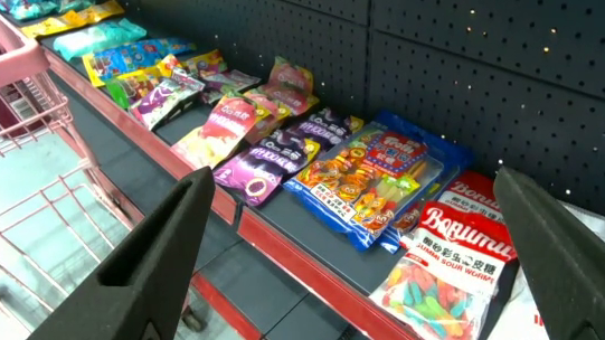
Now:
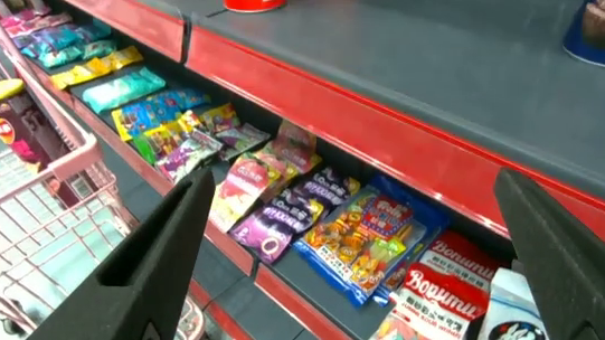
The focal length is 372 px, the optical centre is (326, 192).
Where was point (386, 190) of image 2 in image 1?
[395, 126]
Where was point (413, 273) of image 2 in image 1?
[430, 211]
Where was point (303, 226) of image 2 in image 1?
[296, 167]
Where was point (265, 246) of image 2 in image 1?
[250, 188]
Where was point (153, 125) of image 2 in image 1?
[129, 70]
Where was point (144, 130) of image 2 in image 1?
[118, 74]
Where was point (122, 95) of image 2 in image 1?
[96, 42]
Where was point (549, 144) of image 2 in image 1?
out of view
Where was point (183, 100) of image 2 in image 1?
[165, 46]
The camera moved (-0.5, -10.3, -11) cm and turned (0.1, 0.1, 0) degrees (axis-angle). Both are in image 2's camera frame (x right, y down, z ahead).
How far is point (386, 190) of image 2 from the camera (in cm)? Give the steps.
Match in image 1: (395, 126)
Lens distortion: small
With the camera's turn undone = (395, 126) rotated by (-0.1, -0.1, 0) degrees = (394, 127)
Disparity in y = 127 - 190 = -63 px
Pixels from centre = 127 - 192 = -65 px
Depth = (focal length * move down - pixels from centre * move ahead) / disparity = (372 * (-10.3) - (-65) * (-11)) / (-63) = (-3831.6 - 715) / (-63) = -4546.6 / (-63) = 72.2 cm
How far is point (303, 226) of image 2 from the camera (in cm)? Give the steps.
Match in image 1: (296, 167)
Lens distortion: small
With the camera's turn undone = (296, 167) rotated by (-0.1, -0.1, 0) degrees = (295, 168)
Disparity in y = 168 - 226 = -58 px
Pixels from centre = 168 - 192 = -24 px
Depth = (focal length * move down - pixels from centre * move ahead) / disparity = (372 * (-10.3) - (-24) * (-11)) / (-58) = (-3831.6 - 264) / (-58) = -4095.6 / (-58) = 70.6 cm
